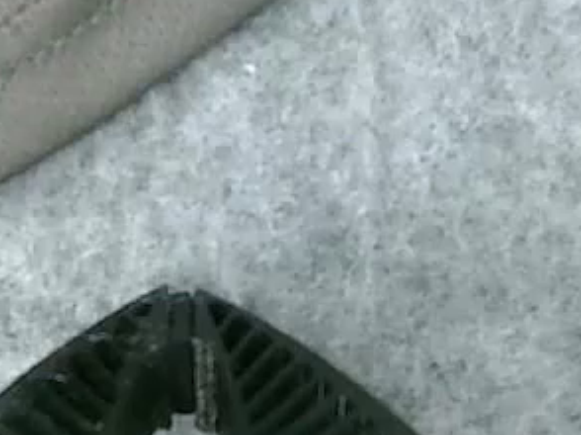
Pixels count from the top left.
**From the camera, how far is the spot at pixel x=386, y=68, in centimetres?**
11.7 centimetres.

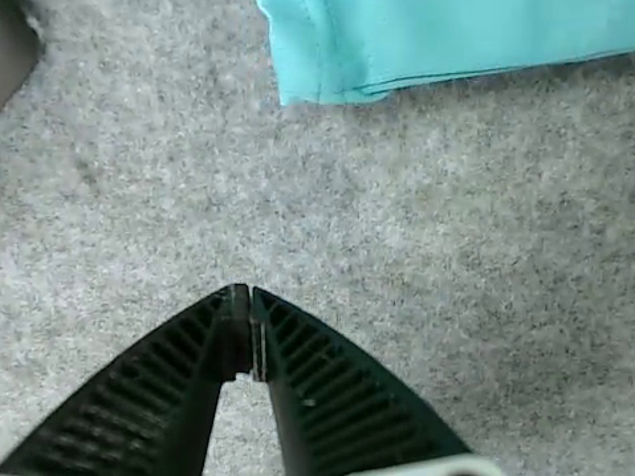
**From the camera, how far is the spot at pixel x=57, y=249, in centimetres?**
19.9 centimetres.

